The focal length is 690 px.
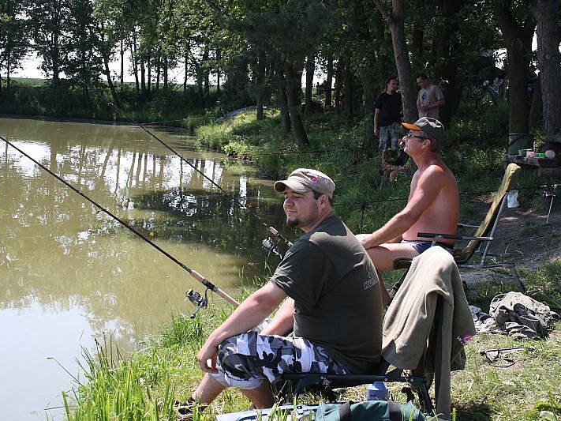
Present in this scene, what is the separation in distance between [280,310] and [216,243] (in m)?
5.92

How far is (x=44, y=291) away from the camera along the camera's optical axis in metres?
7.15

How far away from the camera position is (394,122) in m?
10.9

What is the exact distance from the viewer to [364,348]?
2.82 metres

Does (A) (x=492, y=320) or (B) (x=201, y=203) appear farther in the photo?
(B) (x=201, y=203)

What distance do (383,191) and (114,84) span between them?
36985mm

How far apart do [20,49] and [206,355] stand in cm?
4358

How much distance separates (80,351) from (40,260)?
10.6 ft

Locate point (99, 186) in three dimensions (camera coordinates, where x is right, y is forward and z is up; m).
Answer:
(-3.69, 14.06, 0.48)

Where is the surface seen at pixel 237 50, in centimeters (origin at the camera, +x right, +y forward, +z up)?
(-106, 1718, 399)

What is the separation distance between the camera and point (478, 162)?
33.8 ft

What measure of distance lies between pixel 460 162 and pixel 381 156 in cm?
130

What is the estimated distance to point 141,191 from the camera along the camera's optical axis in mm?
13616

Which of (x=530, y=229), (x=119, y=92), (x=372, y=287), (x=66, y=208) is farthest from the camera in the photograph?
(x=119, y=92)

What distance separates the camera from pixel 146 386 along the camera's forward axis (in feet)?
12.2

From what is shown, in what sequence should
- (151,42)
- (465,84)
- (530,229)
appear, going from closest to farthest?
(530,229) < (465,84) < (151,42)

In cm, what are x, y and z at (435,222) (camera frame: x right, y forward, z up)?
(99, 443, -8)

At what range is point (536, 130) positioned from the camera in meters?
10.2

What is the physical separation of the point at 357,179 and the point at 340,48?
398cm

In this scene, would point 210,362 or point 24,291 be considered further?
point 24,291

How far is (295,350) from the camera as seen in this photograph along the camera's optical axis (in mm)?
2799

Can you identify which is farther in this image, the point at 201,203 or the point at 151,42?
the point at 151,42

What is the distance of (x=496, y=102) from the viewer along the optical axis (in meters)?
15.0
